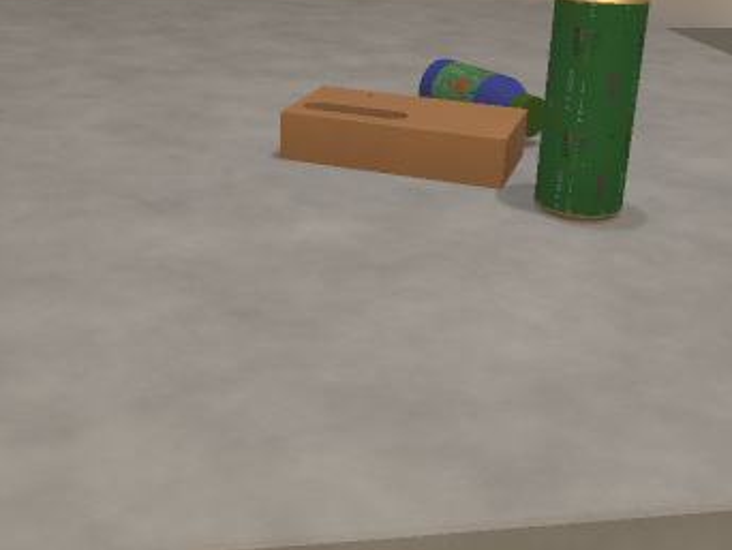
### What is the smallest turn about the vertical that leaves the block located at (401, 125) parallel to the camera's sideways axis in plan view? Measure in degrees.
18

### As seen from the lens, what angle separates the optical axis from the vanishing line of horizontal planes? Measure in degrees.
24

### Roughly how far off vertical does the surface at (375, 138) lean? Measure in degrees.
0

